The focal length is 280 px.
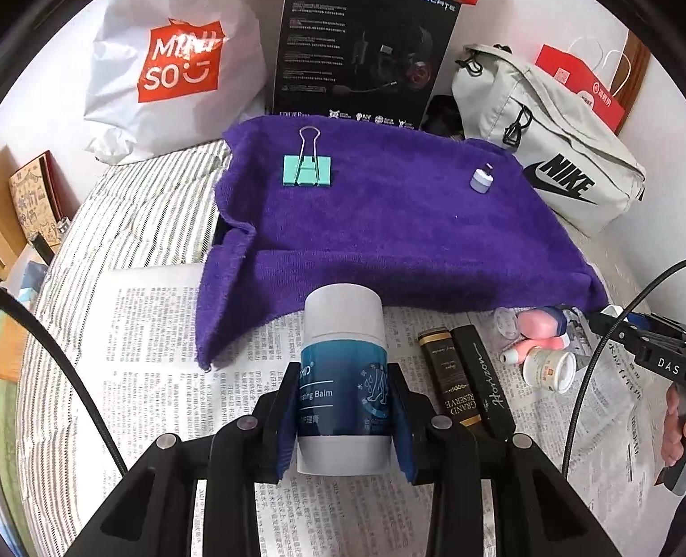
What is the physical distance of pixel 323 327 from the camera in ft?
0.33

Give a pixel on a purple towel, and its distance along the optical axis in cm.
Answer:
(392, 232), 21.2 cm

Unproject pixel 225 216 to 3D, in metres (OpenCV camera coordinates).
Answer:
(-0.069, -0.038, 0.150)

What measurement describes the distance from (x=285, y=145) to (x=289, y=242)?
0.13 metres

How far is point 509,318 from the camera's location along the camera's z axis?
0.612 ft

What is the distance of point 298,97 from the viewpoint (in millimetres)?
293

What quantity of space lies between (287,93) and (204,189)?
174 mm

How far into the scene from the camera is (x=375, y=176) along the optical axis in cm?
26.0

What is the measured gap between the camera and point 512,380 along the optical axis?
0.16m

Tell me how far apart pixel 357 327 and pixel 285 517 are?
100mm

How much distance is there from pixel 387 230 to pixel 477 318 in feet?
0.32

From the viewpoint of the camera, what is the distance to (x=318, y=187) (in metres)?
0.23

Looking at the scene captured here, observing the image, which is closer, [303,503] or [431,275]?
[303,503]

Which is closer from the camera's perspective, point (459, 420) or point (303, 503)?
point (303, 503)

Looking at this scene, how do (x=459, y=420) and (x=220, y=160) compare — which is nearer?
(x=459, y=420)

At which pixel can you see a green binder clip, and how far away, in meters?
(307, 170), 0.227 meters

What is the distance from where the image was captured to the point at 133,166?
0.24 metres

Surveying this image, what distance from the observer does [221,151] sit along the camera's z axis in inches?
10.50

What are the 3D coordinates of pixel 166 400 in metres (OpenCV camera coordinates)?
(-0.096, 0.064, 0.115)
